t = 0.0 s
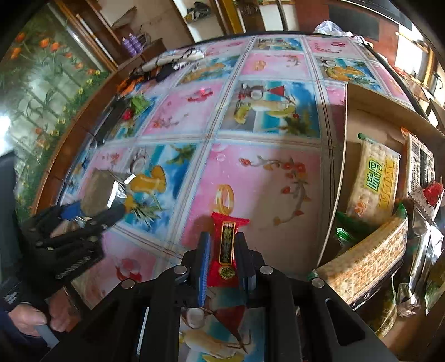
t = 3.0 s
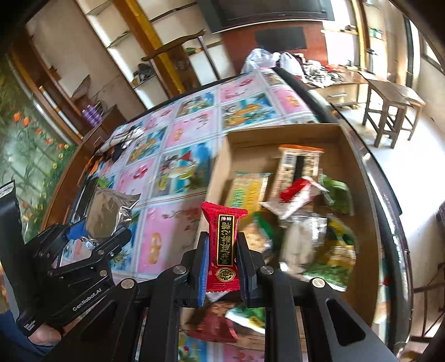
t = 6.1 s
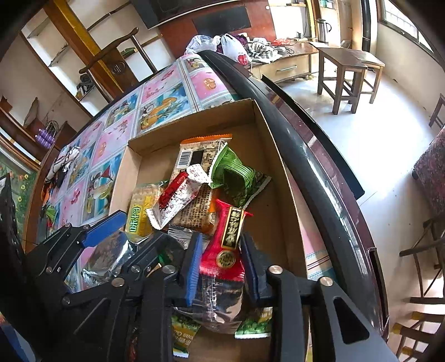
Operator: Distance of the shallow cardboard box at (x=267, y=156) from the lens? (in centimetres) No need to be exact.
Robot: 19 centimetres.
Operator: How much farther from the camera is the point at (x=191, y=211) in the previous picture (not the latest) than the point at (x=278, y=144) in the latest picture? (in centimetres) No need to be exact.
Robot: 8 centimetres.
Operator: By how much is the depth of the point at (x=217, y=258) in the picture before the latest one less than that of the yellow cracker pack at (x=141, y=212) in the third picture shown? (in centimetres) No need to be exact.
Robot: 7 centimetres.
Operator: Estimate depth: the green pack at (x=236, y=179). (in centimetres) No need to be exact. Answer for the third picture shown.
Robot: 16 centimetres.
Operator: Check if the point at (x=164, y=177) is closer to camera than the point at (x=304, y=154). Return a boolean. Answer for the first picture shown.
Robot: False
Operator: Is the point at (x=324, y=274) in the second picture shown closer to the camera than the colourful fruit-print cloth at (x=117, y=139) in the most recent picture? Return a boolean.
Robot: True
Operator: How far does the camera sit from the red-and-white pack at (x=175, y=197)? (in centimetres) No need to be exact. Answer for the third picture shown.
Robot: 15 centimetres.
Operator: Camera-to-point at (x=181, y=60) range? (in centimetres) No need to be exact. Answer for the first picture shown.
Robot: 34 centimetres.
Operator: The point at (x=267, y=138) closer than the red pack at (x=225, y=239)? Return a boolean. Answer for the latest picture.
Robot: False
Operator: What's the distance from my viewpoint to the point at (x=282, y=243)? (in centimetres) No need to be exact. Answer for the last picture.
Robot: 14 centimetres.
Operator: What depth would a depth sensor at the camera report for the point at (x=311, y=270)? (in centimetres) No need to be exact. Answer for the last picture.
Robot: 13 centimetres.
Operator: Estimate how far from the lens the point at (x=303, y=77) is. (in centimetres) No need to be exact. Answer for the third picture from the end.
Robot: 22 centimetres.
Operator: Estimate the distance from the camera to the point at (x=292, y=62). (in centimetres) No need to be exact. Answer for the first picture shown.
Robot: 24 centimetres.
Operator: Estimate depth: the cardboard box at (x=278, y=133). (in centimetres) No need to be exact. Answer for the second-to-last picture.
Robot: 26 centimetres.
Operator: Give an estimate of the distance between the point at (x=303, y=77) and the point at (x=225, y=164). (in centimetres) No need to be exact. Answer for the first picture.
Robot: 21 centimetres.
